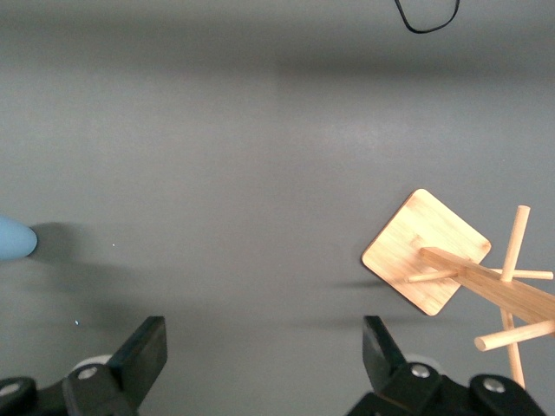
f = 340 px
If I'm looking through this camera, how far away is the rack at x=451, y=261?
Around 45.4 centimeters
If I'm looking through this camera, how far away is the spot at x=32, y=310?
Around 59.5 centimeters
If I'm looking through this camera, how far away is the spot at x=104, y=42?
Around 57.7 centimeters
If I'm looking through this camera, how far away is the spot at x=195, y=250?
Around 58.2 centimeters
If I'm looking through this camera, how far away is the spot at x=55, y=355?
Around 59.6 centimeters
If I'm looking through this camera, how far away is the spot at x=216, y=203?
Around 57.8 centimeters
